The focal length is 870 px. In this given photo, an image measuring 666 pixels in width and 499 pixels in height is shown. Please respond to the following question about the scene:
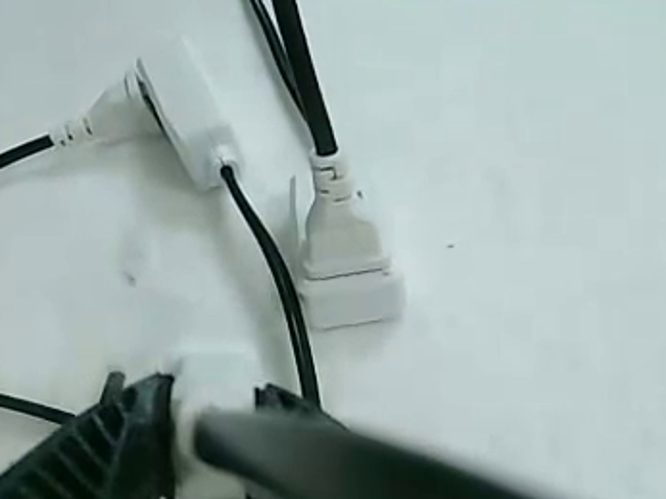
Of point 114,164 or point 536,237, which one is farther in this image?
point 114,164

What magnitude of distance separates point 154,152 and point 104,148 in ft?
0.067

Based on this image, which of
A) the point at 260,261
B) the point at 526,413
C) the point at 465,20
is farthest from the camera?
the point at 465,20

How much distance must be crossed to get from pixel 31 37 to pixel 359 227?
201 mm

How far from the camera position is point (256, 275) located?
274 millimetres

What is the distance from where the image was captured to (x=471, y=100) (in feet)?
0.988

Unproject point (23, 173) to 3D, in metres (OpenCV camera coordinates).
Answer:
(-0.114, -0.028, 0.313)

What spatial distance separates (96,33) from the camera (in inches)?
13.84

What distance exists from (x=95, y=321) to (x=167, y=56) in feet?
0.311

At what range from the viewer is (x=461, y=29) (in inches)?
12.62

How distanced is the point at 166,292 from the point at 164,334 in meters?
0.016

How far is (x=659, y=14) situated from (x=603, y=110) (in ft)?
0.148

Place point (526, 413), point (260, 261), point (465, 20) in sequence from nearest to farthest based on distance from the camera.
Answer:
point (526, 413) < point (260, 261) < point (465, 20)

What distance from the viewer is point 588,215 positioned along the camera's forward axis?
268 millimetres

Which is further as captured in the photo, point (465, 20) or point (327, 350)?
point (465, 20)

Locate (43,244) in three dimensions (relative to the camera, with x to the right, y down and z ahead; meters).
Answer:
(-0.100, -0.002, 0.293)

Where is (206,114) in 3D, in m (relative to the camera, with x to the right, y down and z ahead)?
(-0.041, -0.044, 0.278)

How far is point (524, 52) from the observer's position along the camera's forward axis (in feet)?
1.015

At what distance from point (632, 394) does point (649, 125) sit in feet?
0.298

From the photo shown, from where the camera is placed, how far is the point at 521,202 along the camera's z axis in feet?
0.902

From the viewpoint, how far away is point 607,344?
24.5 cm

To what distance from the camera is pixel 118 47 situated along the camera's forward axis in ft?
1.130

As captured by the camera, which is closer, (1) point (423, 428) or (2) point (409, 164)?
(1) point (423, 428)
